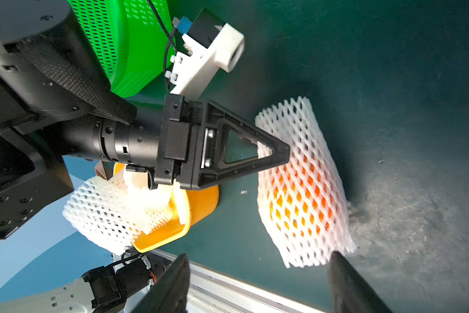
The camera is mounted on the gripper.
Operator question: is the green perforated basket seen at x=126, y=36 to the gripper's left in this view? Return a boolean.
True

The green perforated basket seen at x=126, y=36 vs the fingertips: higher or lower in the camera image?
Higher.

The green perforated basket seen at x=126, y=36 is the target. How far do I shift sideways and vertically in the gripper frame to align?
0.159 meters left / 0.085 meters up.

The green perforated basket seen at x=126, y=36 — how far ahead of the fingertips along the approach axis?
0.224 meters.

